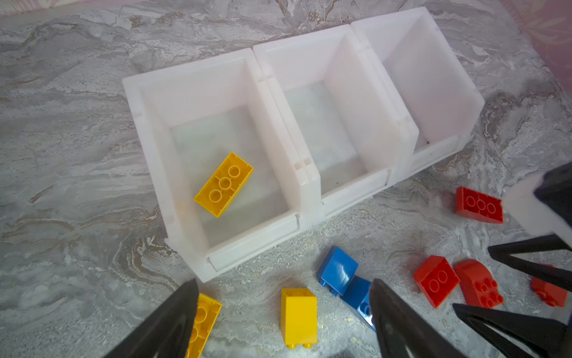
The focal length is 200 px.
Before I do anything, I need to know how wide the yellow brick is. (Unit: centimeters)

Approximately 3.5 cm.

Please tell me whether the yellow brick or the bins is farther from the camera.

The yellow brick is deeper.

